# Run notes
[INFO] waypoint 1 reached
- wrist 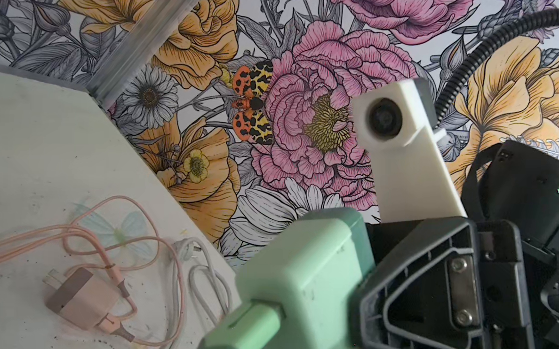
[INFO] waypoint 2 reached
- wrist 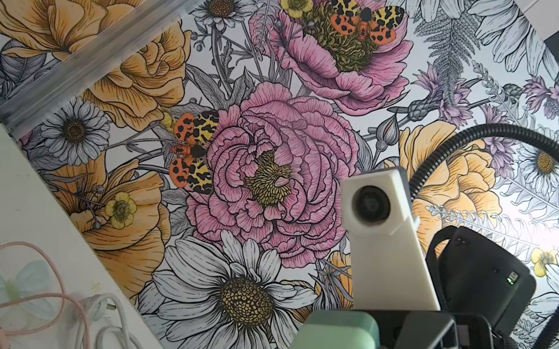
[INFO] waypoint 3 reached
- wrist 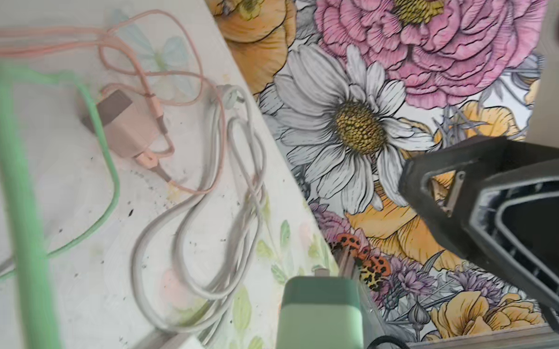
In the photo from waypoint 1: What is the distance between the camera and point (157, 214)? 55.3 cm
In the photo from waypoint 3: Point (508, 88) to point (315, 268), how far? 41.7 cm
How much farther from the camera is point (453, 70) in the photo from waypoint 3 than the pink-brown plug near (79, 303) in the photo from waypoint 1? 17.5 cm
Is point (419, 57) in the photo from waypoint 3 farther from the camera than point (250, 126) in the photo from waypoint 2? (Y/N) N
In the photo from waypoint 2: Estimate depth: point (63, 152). 67.2 cm
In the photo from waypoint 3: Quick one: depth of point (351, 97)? 57.0 cm
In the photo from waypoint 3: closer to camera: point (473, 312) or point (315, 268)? point (315, 268)
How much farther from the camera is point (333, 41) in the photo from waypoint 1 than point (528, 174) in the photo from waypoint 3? 50.2 cm
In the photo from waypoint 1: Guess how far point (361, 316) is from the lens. 9.6 cm
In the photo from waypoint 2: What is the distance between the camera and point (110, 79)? 67.9 cm
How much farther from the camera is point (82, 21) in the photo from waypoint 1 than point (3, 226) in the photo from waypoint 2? 15.2 cm
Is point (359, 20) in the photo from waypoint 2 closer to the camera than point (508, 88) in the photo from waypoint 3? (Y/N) N
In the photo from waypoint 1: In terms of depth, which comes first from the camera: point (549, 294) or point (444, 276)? point (444, 276)
